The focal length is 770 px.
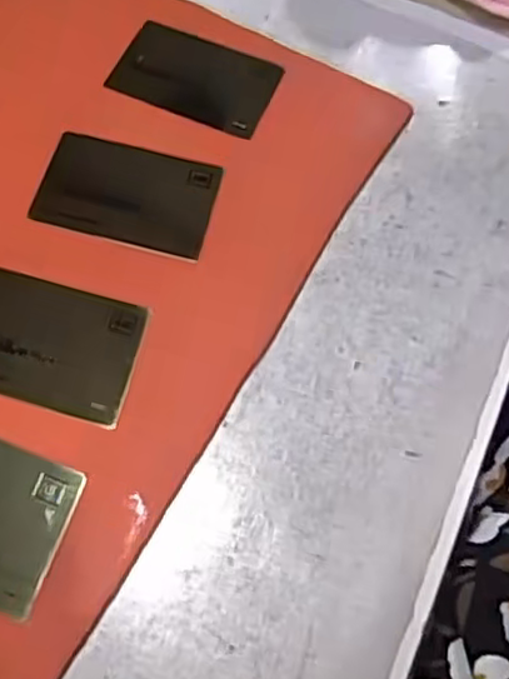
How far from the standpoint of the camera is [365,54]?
16.36 inches

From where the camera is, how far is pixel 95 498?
1.044 ft

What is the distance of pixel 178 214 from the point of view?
35.8cm

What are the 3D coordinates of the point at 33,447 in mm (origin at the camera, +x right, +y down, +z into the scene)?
(-90, 41, 321)

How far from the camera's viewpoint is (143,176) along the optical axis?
36.4 centimetres

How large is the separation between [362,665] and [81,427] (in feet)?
0.432

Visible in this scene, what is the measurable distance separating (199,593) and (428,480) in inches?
3.92

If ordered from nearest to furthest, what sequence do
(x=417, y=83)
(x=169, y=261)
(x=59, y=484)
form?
(x=59, y=484) < (x=169, y=261) < (x=417, y=83)

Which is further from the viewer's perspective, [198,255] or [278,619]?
[198,255]

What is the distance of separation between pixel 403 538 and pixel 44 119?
261 millimetres

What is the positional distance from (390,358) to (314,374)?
0.035 m

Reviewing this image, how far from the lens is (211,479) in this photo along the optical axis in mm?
329

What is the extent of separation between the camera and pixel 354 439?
1.118ft

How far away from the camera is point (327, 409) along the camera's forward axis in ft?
1.126

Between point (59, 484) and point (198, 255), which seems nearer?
point (59, 484)

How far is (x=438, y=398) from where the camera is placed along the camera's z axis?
0.348 metres

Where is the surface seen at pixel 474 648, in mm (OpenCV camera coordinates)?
(87, 119, 364)

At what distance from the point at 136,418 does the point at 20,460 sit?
4.9cm

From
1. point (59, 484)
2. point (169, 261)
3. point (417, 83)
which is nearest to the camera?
point (59, 484)

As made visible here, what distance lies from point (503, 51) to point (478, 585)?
26.6cm

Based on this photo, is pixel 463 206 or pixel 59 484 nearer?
pixel 59 484

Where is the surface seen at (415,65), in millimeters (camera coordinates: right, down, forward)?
(90, -152, 412)

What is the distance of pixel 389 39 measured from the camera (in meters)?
0.420
